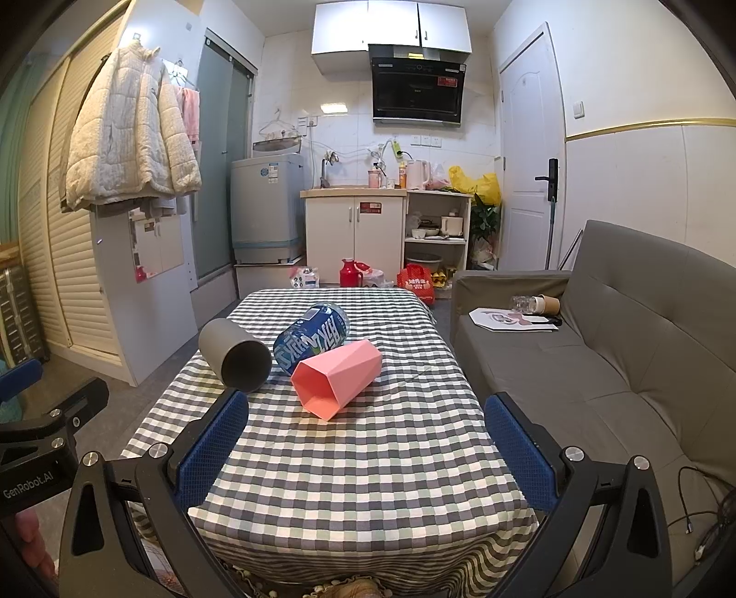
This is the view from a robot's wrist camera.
Question: So is the point at (316, 134) further from the camera than 1.2 meters, would you say?
Answer: yes

Question: So is the point at (406, 155) further from the camera than 3 meters, would you say?
Answer: no

Question: So is the point at (204, 143) further from the camera than 0.8 meters, would you say?
Answer: yes

Question: So is the point at (173, 222) further from the camera than 0.75 meters, would you say?
Answer: yes

Question: So is the point at (528, 126) further from the camera than 0.7 meters, would you say?
Answer: yes

Question: So is the point at (214, 195) further from the camera than 0.9 meters, would you say?
Answer: yes

Question: Find the depth of the point at (233, 378). Use a full sentence.
Answer: The depth of the point at (233, 378) is 0.32 meters.

Question: how far the point at (528, 126) from the point at (214, 195)
Use a full sentence.
Answer: Going straight from the point at (528, 126) to the point at (214, 195) covers 2.22 meters.

